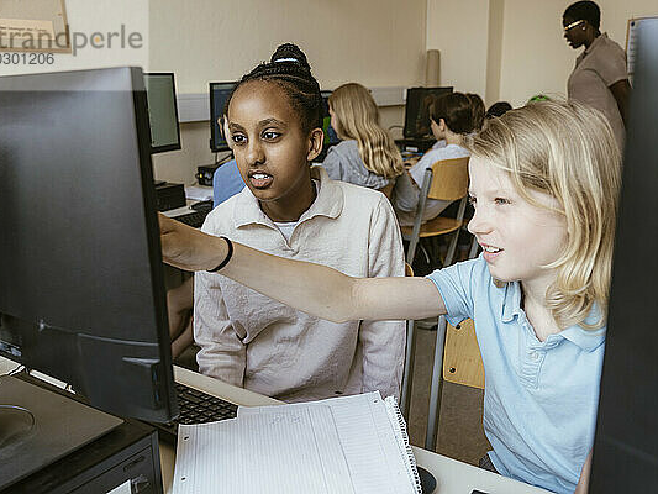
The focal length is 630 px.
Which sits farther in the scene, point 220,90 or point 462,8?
point 462,8

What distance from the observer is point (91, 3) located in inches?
95.3

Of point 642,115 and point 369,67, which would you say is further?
point 369,67

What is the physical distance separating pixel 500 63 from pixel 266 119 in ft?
14.6

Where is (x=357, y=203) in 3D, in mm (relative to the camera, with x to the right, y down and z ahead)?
(58, -90, 1293)

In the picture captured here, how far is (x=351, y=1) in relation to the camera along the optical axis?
162 inches

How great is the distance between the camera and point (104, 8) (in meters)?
2.47

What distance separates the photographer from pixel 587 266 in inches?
32.4

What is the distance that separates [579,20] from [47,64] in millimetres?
3119

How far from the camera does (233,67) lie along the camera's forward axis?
327 cm

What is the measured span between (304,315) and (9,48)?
5.21ft

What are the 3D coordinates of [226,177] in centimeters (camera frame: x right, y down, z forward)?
(-32, -22, 196)

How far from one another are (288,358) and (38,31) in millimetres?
1673

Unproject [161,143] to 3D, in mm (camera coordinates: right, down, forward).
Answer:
(-691, -424, 2602)

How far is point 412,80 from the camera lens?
5003mm

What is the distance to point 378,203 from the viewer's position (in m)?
1.30

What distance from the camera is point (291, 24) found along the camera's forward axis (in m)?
3.63

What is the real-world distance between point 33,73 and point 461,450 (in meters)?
1.78

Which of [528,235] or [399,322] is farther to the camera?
[399,322]

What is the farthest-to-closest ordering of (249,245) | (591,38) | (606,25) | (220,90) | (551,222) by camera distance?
1. (606,25)
2. (591,38)
3. (220,90)
4. (249,245)
5. (551,222)

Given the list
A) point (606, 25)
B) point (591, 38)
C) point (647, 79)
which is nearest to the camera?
point (647, 79)

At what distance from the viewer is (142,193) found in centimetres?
50

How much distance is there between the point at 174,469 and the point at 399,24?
14.6 ft
